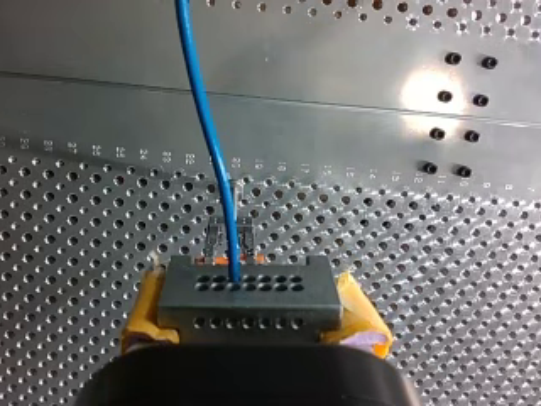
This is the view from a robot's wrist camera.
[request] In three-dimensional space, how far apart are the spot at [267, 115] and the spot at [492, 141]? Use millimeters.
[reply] 193
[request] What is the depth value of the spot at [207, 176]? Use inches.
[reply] 17.3
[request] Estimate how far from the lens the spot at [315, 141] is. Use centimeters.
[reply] 43.8
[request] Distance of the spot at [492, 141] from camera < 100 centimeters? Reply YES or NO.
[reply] YES
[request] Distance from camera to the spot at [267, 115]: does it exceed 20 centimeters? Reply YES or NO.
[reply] YES
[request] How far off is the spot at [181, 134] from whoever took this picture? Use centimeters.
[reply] 42.9
